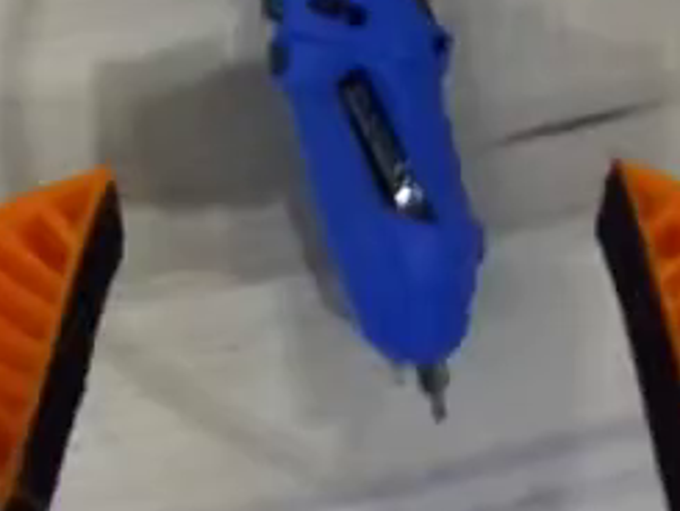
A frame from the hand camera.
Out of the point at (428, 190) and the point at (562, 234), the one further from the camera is the point at (562, 234).
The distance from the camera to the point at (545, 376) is 37.0 cm.
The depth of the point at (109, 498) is 36.0 cm.
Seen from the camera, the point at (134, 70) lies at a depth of 32.2 cm.
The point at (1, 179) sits 32.6 cm from the camera.
